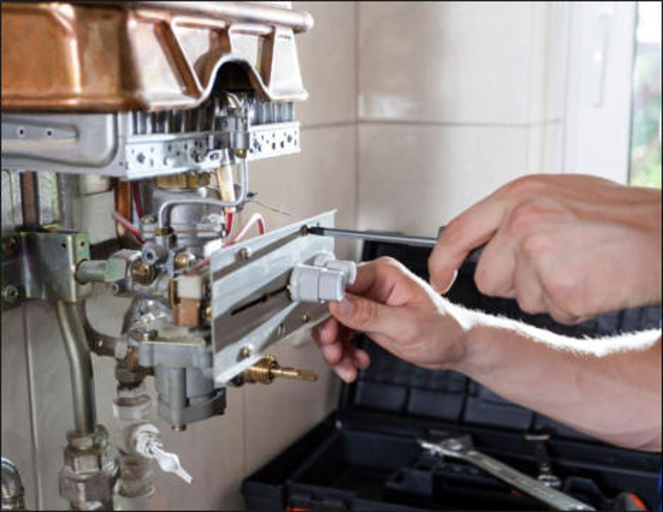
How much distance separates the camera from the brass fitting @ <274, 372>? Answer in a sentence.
Seen from the camera, the brass fitting @ <274, 372> lies at a depth of 1.008 meters.
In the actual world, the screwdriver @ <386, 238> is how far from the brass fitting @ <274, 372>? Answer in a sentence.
The Euclidean distance from the screwdriver @ <386, 238> to the brass fitting @ <274, 372> measures 0.124 meters.
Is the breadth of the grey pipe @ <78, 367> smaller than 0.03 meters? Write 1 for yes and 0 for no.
1
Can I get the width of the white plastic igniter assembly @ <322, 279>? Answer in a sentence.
The white plastic igniter assembly @ <322, 279> measures 0.032 meters across.
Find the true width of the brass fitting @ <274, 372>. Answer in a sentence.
The span of the brass fitting @ <274, 372> from edge to edge is 0.016 meters.
